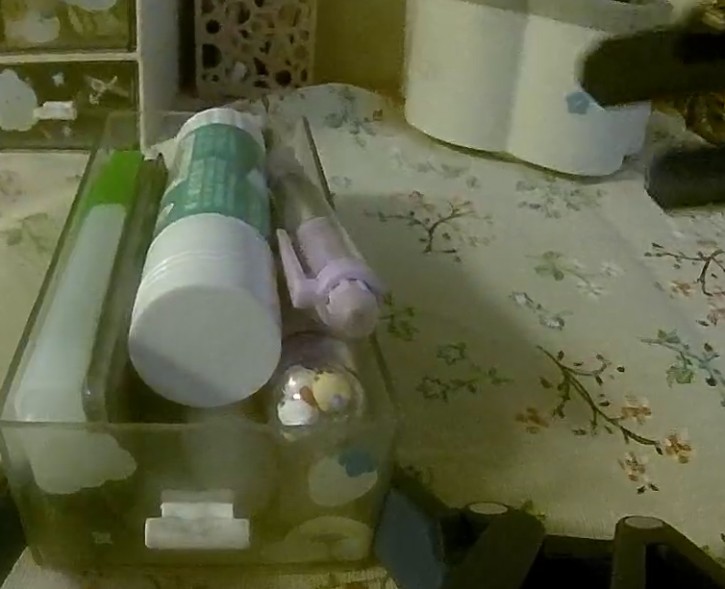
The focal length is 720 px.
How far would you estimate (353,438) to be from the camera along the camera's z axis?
0.119 metres

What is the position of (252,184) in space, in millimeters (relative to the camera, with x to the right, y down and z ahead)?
(-25, -25, 163)

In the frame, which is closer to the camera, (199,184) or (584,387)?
(199,184)

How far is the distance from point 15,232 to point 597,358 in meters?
0.204

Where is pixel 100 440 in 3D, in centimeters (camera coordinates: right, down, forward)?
(-4.2, 2.4, 10.9)

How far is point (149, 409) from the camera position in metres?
0.128

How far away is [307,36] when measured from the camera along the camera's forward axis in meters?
0.381

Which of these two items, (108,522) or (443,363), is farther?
(443,363)

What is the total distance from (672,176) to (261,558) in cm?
13.4

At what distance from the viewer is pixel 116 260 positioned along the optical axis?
0.493 ft

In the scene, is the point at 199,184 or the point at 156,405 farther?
the point at 199,184

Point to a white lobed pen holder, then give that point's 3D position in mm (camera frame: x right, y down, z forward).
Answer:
(513, 85), at (75, -98, 328)

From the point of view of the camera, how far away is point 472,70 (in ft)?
1.071

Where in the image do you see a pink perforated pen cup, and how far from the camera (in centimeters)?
[254, 9], 36.6 centimeters

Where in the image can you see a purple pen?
[321,258]

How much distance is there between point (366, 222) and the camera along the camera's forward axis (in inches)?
10.96

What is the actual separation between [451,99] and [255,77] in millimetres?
118

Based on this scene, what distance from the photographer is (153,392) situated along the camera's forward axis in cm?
12.7

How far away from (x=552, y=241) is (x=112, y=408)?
0.697ft

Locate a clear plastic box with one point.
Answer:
[62, 451]

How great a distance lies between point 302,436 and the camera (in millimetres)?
117
